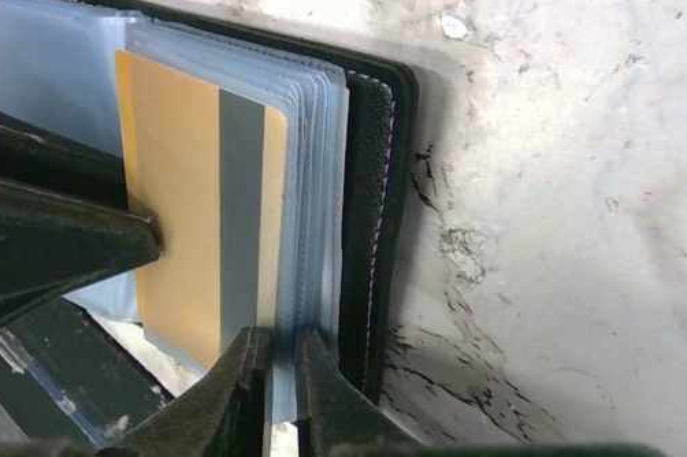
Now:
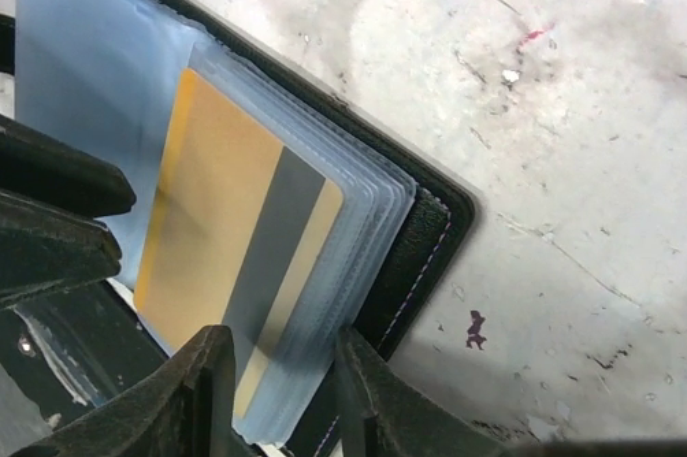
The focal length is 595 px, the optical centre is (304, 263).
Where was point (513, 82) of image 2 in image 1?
out of view
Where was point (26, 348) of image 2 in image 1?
out of view
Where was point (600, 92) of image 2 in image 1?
out of view
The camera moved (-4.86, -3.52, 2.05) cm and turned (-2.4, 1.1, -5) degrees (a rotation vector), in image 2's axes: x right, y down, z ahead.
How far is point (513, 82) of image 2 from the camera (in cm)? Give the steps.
Same point in image 1: out of view, so can't triangulate
Estimated depth ≈ 10.7 cm
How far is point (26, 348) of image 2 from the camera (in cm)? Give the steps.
Same point in image 1: out of view, so can't triangulate
Estimated depth ≈ 29.1 cm
